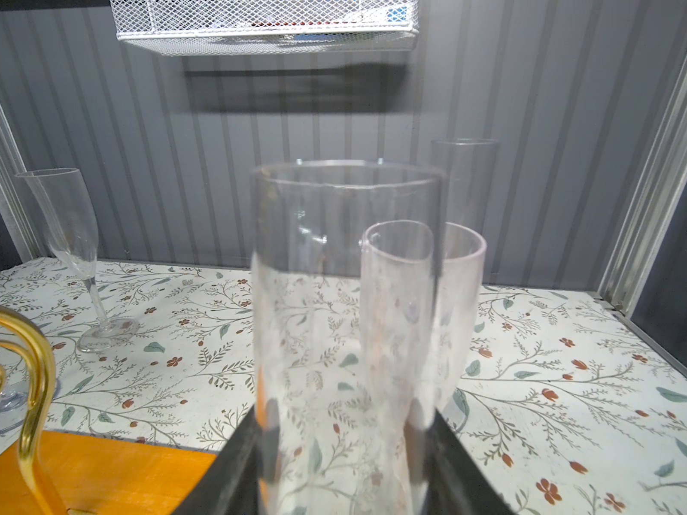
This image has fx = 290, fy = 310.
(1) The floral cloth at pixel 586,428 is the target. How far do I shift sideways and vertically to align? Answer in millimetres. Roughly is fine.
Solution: right by 235 mm, then down by 179 mm
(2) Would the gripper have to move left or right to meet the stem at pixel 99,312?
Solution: left
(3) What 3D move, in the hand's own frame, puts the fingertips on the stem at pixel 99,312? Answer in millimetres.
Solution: left by 324 mm, then down by 155 mm, then forward by 253 mm
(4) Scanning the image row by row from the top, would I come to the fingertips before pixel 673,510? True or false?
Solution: true
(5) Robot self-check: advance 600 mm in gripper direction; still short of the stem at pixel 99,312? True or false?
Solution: false
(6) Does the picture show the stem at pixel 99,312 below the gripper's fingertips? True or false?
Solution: false
